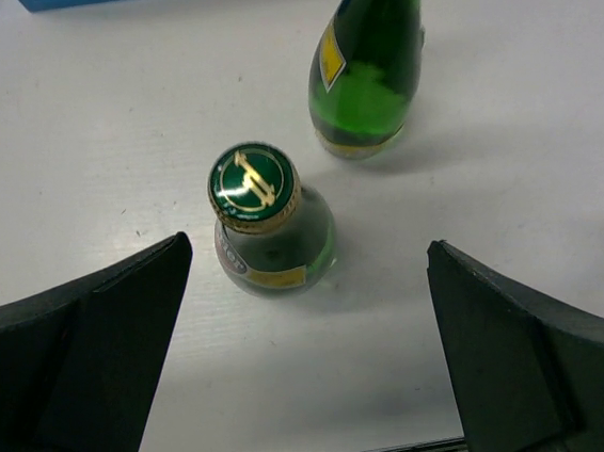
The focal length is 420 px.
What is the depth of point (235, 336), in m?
0.29
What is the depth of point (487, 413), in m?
0.09
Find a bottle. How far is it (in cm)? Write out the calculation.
Position in the image: (364, 76)
Edge pixels: (321, 39), (419, 53)
Apparent size = sqrt((419 - 321)^2 + (53 - 39)^2) = 99 px
Physical size: about 5.2 cm
Depth = focal length * physical size / apparent size = 420 * 5.2 / 99 = 22.1 cm
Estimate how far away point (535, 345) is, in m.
0.07
